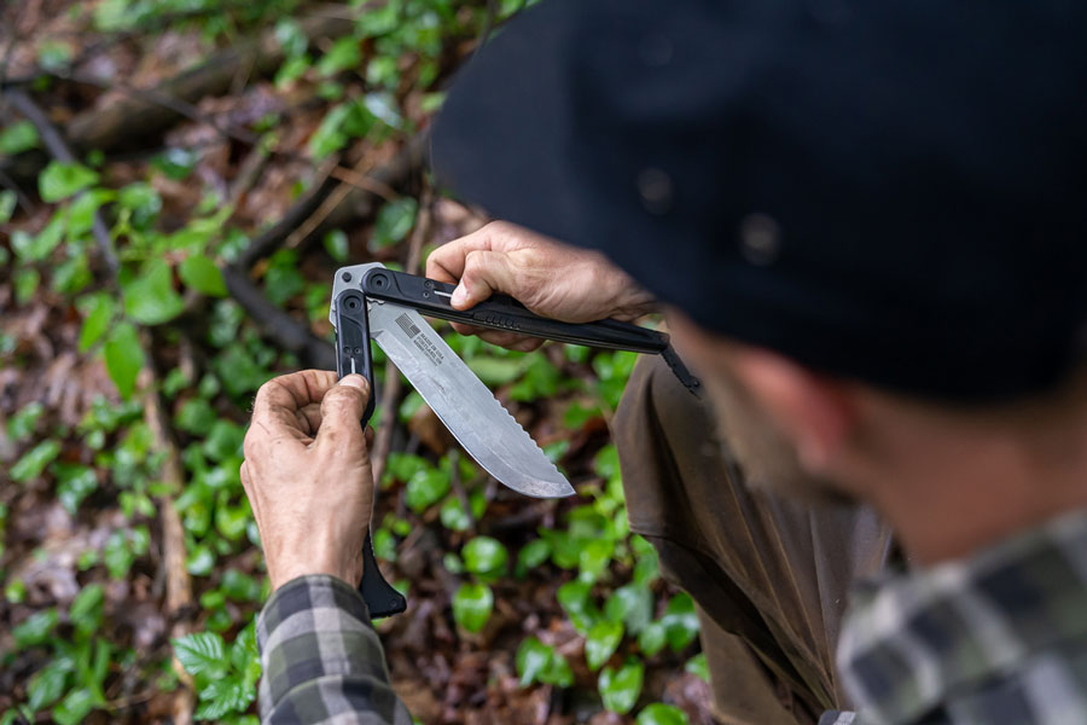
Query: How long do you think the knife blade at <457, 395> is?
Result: approximately 16.1 centimeters
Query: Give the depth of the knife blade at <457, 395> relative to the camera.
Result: approximately 73.9 centimeters
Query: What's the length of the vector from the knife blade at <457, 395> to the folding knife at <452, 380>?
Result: approximately 0.9 centimeters
